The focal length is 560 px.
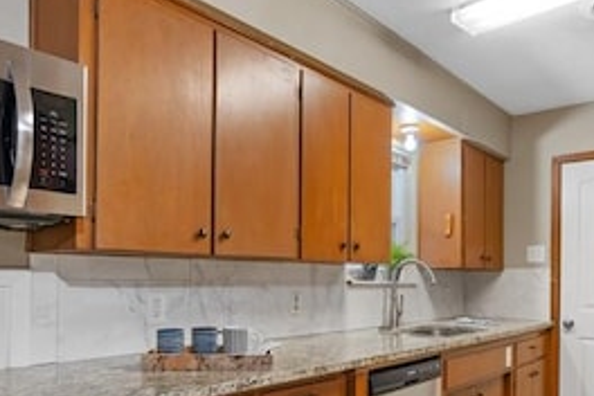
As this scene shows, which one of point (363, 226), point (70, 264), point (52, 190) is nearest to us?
point (52, 190)

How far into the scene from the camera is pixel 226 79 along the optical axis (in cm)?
207

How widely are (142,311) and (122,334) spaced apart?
116mm

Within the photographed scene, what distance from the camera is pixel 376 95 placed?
9.28 ft

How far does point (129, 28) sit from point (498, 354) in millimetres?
2438

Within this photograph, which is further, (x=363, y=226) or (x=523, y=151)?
(x=523, y=151)

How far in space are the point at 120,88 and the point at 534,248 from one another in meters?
3.23

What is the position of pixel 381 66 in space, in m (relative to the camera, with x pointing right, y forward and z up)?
(0.41, 2.81, 0.60)

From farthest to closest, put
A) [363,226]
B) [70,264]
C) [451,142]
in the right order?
1. [451,142]
2. [363,226]
3. [70,264]

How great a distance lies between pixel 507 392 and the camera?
3157 millimetres

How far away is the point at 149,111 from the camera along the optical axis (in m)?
1.82

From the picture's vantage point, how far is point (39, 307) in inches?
69.6

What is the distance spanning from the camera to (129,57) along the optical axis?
178 centimetres

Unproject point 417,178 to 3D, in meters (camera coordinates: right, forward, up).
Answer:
(0.81, 3.80, 0.10)

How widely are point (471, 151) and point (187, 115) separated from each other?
2.41 metres

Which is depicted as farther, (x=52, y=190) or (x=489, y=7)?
(x=489, y=7)

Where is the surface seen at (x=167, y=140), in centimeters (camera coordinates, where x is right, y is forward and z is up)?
(-41, 185, 17)

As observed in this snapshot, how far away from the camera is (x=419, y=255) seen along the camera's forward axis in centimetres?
370

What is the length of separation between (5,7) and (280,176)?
3.42 feet

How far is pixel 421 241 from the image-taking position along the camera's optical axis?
3.70 metres

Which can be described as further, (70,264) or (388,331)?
(388,331)

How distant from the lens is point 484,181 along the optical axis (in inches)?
155

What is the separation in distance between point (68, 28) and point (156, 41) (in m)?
0.26
